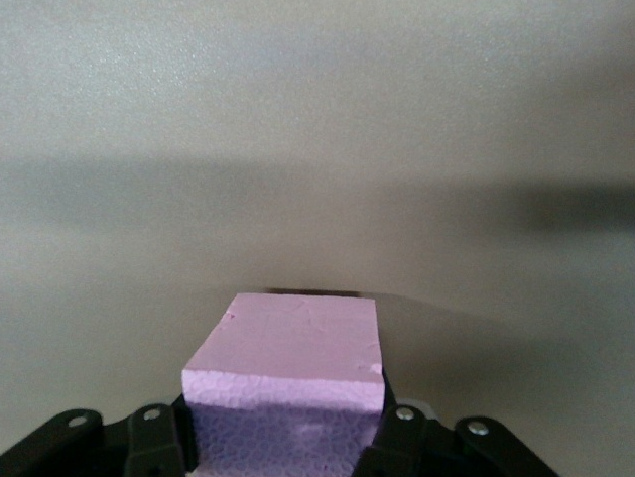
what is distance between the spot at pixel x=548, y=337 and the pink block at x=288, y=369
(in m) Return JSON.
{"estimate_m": 0.133}

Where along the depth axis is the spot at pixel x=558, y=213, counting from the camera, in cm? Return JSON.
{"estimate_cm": 16.4}

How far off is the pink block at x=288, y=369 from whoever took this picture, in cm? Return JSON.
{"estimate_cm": 11.5}

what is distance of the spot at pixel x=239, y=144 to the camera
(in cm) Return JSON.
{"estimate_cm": 16.8}

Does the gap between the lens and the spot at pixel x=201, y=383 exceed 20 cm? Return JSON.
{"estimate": false}

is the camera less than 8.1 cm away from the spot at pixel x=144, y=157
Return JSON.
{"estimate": false}

